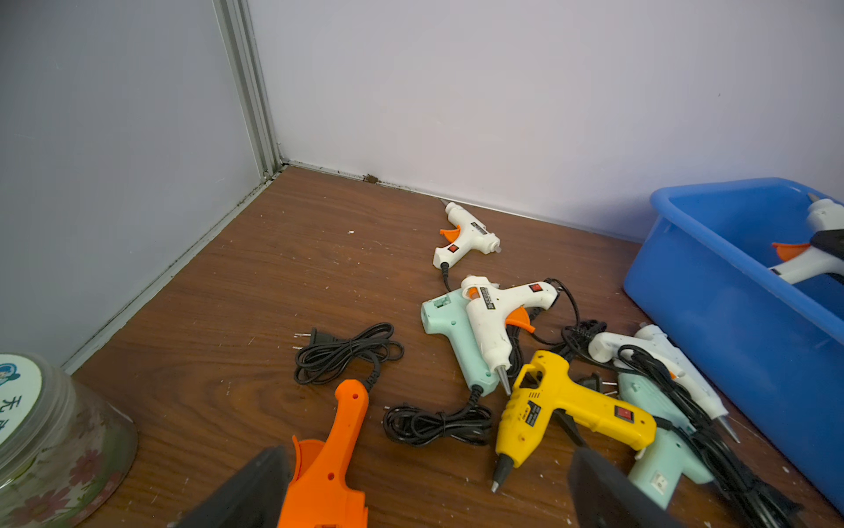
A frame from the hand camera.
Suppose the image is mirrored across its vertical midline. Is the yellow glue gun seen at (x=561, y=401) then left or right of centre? Left.
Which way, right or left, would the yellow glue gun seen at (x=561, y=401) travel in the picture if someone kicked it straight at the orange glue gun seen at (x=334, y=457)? Left.
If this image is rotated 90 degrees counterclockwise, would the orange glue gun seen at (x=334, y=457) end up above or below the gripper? Below.
